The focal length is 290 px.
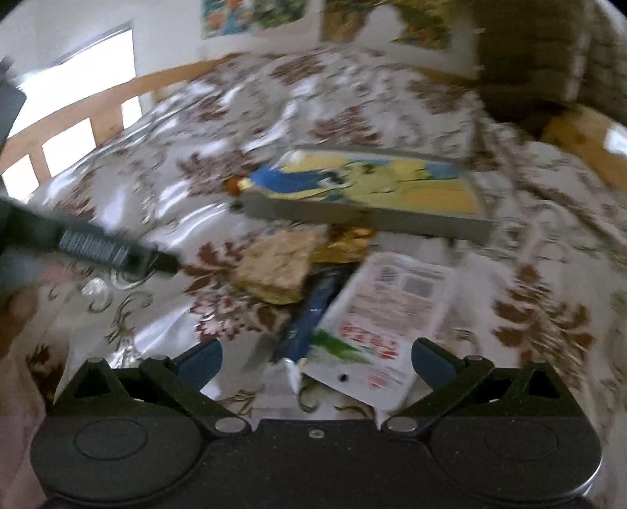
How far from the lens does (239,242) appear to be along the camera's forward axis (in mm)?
367

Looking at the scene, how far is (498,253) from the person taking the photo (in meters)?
0.358

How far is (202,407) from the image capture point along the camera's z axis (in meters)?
0.060

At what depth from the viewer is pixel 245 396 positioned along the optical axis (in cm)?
22.7

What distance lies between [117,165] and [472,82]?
1.243 meters

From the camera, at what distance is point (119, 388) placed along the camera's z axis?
6.0 cm

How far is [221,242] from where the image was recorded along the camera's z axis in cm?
36.0

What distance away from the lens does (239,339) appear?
0.873 feet

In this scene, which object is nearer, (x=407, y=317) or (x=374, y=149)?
(x=407, y=317)

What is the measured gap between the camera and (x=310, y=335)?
253 millimetres

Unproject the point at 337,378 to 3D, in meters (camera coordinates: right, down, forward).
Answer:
(0.017, 0.087, 0.226)

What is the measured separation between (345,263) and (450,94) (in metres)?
0.899

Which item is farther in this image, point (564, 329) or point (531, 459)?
point (564, 329)

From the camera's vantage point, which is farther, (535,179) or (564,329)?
(535,179)

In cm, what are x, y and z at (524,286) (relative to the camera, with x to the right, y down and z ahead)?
(26.7, 2.1, 31.0)

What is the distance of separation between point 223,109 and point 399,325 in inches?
27.01

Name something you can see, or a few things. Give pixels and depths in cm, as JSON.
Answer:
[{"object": "dark blue packet", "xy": [313, 313], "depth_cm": 27.0}]

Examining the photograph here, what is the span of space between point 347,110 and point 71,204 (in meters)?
0.636
